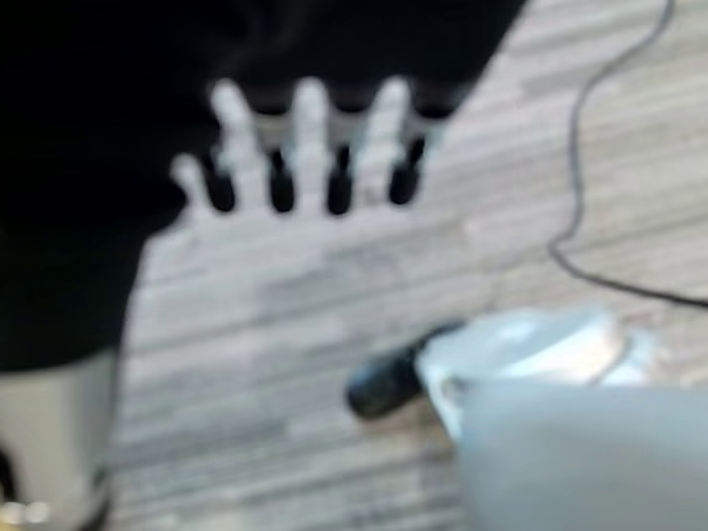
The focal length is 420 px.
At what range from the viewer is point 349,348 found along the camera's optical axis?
1.851 ft

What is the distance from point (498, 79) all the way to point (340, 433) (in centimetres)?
57.5

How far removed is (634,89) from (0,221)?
79.8cm

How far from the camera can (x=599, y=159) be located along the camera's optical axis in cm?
62.5

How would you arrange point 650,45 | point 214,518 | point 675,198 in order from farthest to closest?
point 650,45
point 675,198
point 214,518

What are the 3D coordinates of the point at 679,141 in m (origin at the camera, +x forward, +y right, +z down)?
(0.628, 0.456, -0.173)

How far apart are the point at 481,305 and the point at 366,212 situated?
20.7 centimetres

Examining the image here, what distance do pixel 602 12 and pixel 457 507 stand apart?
0.769 metres

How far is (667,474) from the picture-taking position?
0.387ft

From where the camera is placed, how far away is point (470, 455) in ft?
0.561

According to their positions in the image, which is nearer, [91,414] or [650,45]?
[91,414]

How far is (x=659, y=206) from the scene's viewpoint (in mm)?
599

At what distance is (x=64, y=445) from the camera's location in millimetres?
89

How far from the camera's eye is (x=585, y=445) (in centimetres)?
13.8

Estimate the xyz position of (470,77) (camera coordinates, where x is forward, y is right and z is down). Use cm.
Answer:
(9.6, 2.6, -4.2)

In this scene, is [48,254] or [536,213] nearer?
[48,254]

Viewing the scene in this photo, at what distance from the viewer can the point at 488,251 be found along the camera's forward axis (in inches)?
23.33

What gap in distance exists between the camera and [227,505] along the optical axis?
514 millimetres

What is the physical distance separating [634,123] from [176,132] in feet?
2.424

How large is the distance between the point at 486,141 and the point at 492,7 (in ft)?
1.969

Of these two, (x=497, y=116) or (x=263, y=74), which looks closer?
(x=263, y=74)

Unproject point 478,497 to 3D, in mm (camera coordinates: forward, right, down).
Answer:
(159, 47, 88)

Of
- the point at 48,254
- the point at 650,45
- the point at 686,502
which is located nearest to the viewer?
the point at 48,254
